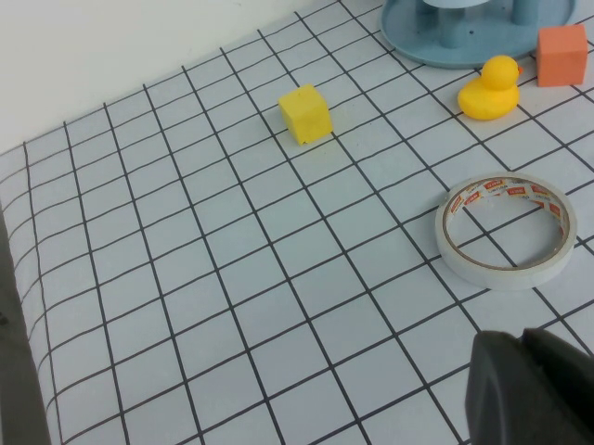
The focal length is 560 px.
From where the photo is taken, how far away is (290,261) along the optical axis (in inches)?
17.18

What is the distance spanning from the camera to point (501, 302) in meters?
0.38

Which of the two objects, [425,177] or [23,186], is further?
[23,186]

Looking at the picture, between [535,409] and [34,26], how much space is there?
0.59 meters

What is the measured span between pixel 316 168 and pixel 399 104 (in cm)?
10.1

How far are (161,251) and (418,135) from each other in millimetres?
239

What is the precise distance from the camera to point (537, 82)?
49.2 cm

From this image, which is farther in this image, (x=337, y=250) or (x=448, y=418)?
(x=337, y=250)

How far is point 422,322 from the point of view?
38.0cm

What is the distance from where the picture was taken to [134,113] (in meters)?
0.60

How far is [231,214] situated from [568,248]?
25.9 centimetres

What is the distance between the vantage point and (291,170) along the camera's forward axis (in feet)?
1.63

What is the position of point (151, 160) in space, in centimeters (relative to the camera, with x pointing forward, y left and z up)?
(54.9, 14.3, 6.5)

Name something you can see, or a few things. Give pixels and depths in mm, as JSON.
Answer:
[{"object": "tape roll", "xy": [506, 231], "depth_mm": 409}]

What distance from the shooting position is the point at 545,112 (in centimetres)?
47.0

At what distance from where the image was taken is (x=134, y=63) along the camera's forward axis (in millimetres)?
614

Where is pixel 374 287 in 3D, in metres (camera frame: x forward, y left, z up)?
(0.405, -0.054, -0.044)

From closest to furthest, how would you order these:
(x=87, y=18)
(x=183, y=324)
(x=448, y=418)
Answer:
1. (x=448, y=418)
2. (x=183, y=324)
3. (x=87, y=18)
